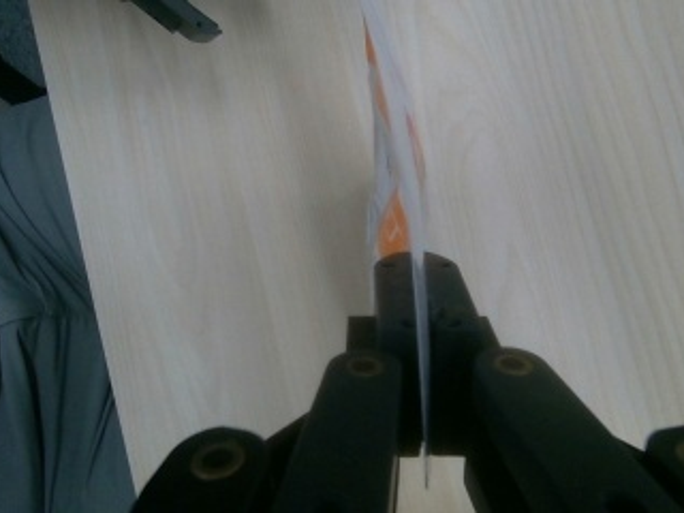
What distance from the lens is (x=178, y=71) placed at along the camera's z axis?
295 mm

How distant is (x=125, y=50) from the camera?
11.76 inches

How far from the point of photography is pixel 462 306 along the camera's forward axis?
88 millimetres

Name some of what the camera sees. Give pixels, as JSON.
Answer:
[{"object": "packet", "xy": [394, 161]}]

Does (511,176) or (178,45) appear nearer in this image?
(511,176)

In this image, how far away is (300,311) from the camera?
285 mm

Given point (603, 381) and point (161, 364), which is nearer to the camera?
point (603, 381)

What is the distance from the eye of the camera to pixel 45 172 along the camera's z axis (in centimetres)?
36.3

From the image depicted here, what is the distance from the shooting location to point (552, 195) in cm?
26.7

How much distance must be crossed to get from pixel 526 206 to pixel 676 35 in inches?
5.21

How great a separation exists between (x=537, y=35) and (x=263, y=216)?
0.645 ft

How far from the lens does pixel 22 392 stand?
33.6 centimetres

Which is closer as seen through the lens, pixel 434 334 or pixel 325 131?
pixel 434 334

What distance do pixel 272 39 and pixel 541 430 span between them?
28.7 cm

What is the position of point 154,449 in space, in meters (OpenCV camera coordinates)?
(-0.115, 0.119, 0.292)

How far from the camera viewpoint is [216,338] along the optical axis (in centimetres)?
29.0

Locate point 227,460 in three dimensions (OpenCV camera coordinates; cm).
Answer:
(-1.4, 2.6, 5.9)

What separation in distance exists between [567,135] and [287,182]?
0.169 m
